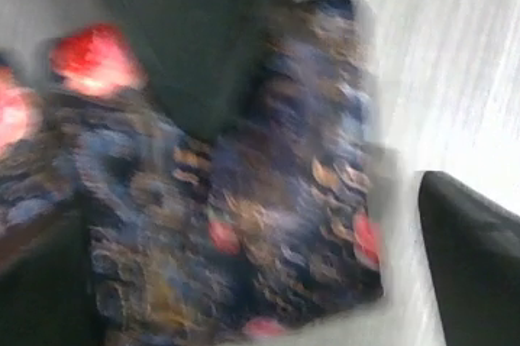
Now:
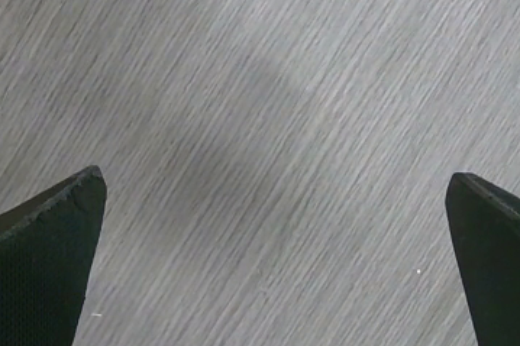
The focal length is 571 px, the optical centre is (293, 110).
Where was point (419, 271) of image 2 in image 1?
out of view
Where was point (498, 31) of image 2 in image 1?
out of view
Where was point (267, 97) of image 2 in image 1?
out of view
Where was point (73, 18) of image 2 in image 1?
out of view
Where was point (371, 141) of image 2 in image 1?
out of view
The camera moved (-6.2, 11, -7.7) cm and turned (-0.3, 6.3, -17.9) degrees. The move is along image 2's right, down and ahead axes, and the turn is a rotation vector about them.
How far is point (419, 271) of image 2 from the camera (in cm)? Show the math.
Match in image 1: out of view, so can't triangulate
Estimated depth ≈ 26.5 cm
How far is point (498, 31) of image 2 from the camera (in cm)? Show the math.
Match in image 1: out of view, so can't triangulate
Estimated depth ≈ 25.7 cm
